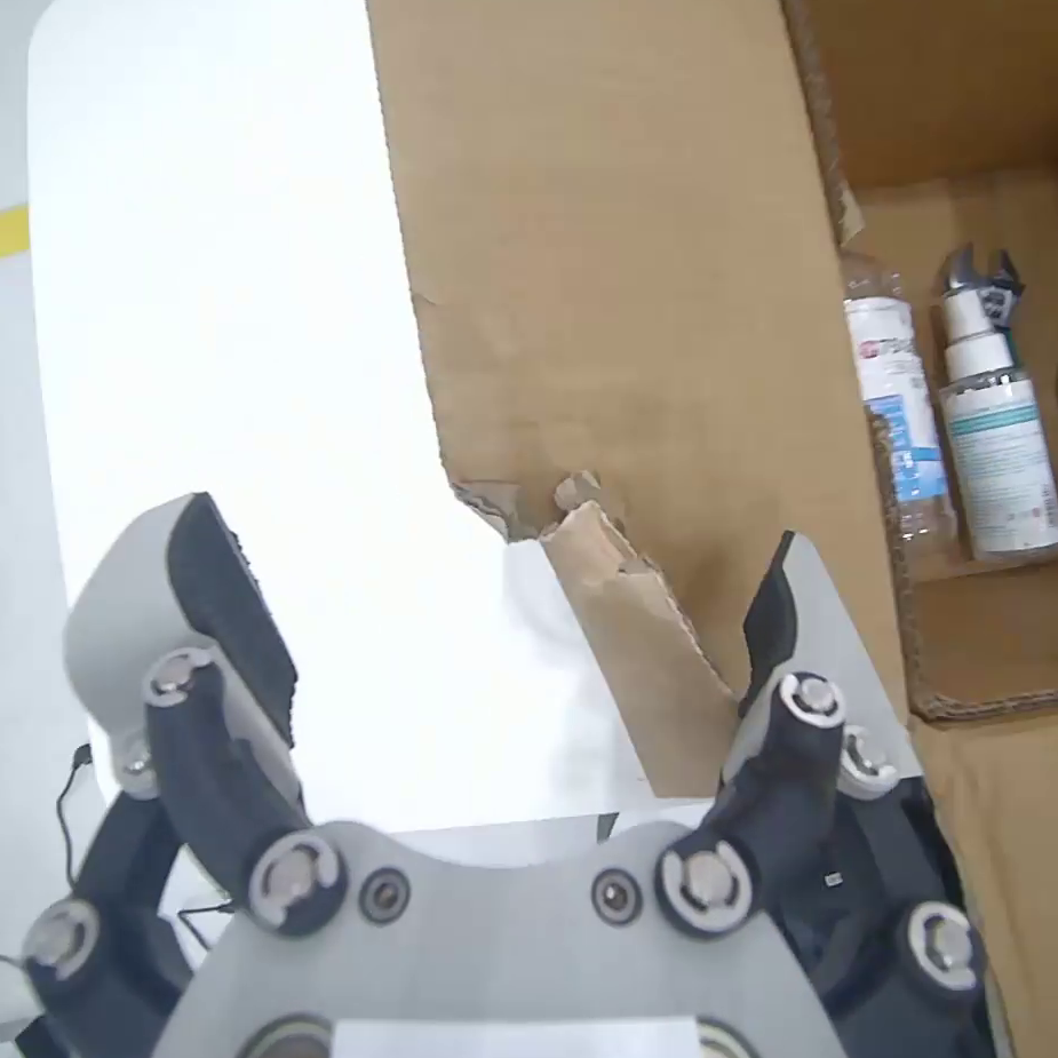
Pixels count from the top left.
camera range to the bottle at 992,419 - 26 centimeters.
